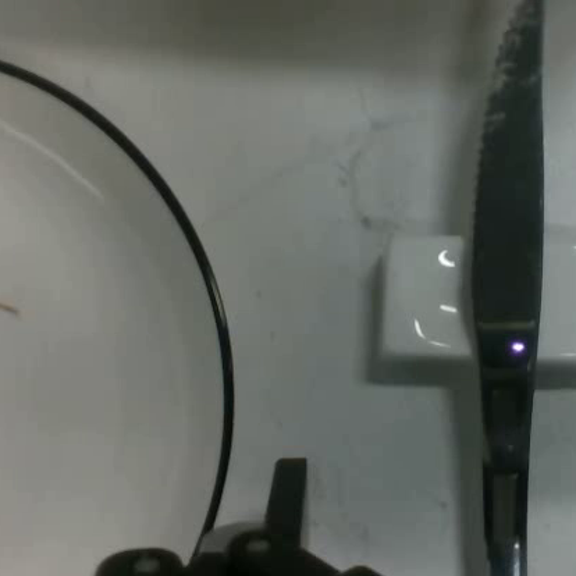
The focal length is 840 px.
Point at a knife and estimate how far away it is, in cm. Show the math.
Location: (509, 277)
Opposite edges: (472, 306), (540, 308)
Size in pixels = sqrt((540 - 472)**2 + (308 - 306)**2) = 68 px
Actual size ~ 1.6 cm
Depth = focal length * actual size / size in pixels = 840 * 1.6 / 68 = 19.8 cm
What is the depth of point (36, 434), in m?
0.218
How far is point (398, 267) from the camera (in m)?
0.203
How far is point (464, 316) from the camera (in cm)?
20.0
